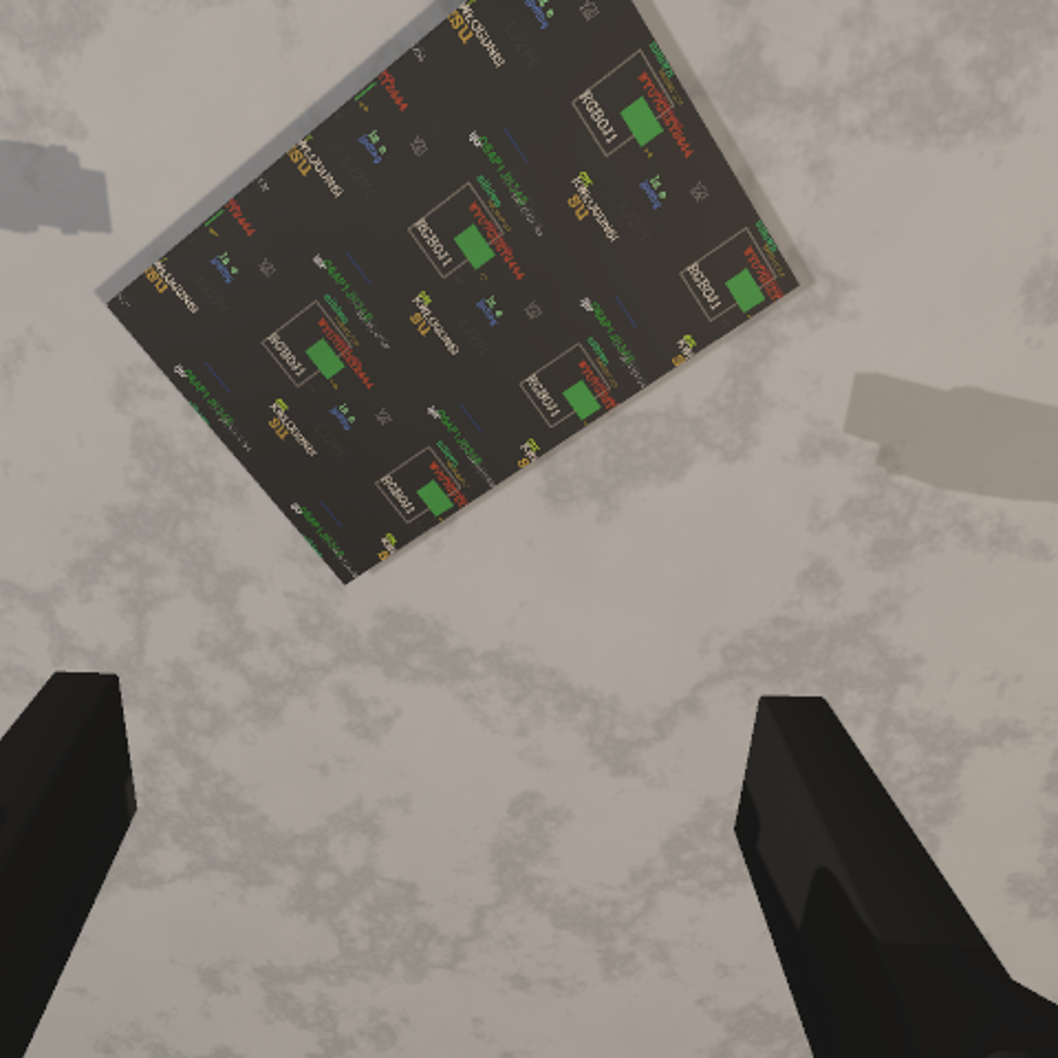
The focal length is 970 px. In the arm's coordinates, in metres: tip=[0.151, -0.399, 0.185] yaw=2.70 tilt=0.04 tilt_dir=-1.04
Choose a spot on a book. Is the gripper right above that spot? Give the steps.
Book: pixel (457, 272)
Spot straight below the gripper: (482, 295)
Error right in the image ≈ -0.009 m
Error up in the image ≈ 0.008 m
Image right, in the arm's axes = (cos(yaw), sin(yaw)) = (cos(2.70), sin(2.70)) = (-0.904, 0.427)
Image up, in the arm's axes = (-sin(yaw), cos(yaw)) = (-0.427, -0.904)
Move = error right × image right + error up × image up = -0.009 × (-0.904, 0.427) + 0.008 × (-0.427, -0.904) = (0.005, -0.011) m
Target = tip + move = (0.151, -0.399) + (0.005, -0.011) = (0.156, -0.410) m
Distance to move = √(0.005² + (-0.011)²) = 0.012 m
Lined up (within 0.02 m)? 0.012 < 0.02, so yes
